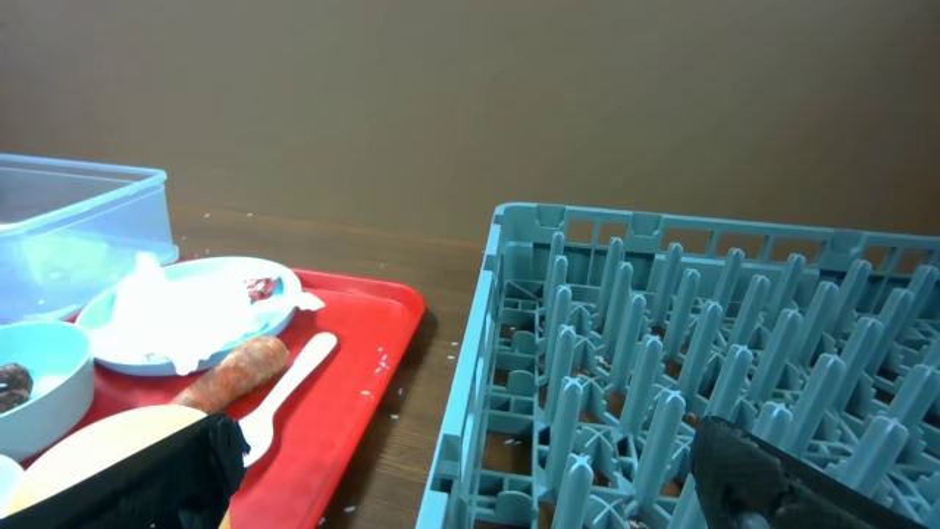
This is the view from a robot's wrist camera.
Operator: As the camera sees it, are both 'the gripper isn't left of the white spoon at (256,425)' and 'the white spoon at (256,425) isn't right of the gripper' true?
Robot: yes
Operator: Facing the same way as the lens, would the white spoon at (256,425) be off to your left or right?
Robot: left
